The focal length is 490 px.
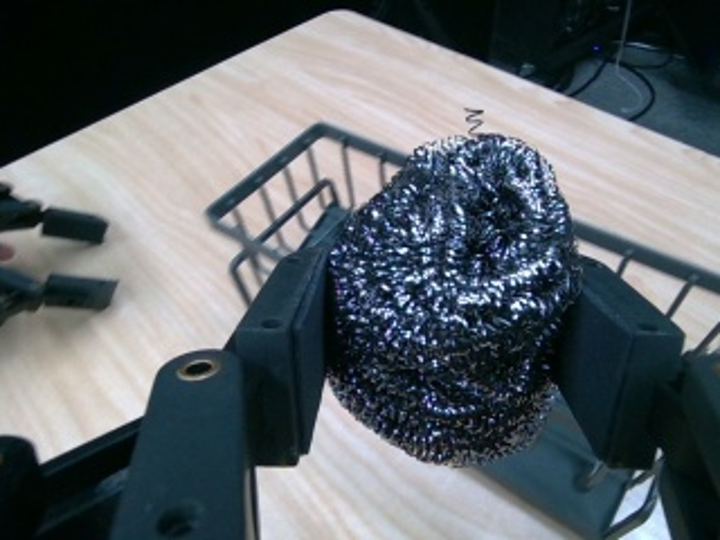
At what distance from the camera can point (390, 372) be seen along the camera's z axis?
0.09m

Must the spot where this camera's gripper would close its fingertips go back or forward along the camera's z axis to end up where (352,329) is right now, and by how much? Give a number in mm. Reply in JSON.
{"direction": "back", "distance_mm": 20}

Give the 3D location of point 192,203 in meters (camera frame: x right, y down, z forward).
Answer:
(-0.136, -0.054, 0.412)

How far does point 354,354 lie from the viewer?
0.09m

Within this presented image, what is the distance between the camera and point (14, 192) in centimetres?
44.8

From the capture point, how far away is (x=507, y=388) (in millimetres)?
85

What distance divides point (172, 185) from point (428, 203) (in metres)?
0.38

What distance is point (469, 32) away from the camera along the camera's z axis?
1.54m

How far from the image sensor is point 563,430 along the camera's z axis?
0.763ft

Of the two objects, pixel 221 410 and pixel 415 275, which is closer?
pixel 221 410

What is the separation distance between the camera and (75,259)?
1.267 ft

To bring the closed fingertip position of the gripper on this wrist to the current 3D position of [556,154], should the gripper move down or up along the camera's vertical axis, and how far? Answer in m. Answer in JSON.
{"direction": "up", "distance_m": 0.104}

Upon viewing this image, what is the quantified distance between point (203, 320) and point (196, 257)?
0.06m

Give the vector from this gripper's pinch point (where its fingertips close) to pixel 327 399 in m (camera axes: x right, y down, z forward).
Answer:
(-0.036, 0.069, 0.175)

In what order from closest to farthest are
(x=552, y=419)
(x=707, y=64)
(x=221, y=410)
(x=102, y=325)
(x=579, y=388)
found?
(x=221, y=410) → (x=579, y=388) → (x=552, y=419) → (x=102, y=325) → (x=707, y=64)

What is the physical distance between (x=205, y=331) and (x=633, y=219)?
31.3cm

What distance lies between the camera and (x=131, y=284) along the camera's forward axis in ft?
1.19

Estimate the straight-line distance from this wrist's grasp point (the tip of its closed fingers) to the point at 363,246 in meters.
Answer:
0.03

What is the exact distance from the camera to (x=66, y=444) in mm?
290

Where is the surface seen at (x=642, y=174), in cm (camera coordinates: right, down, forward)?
(22.6, -7.7, 37.4)

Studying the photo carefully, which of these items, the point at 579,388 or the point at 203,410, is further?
the point at 579,388

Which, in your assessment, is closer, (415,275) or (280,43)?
(415,275)

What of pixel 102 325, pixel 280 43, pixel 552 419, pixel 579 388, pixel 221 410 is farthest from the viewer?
pixel 280 43

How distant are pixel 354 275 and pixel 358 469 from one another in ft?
0.64

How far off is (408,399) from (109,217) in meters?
0.39

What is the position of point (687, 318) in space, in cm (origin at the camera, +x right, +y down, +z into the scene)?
(20.6, 3.0, 29.0)

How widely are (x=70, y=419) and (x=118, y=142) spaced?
11.08 inches
